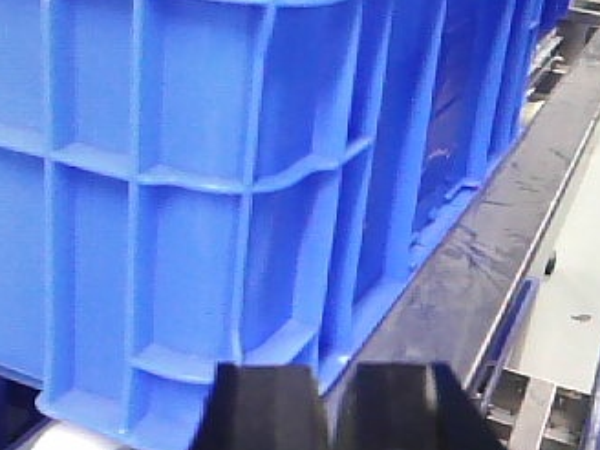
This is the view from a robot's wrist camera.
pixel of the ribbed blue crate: [171, 86]
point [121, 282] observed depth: 25 centimetres
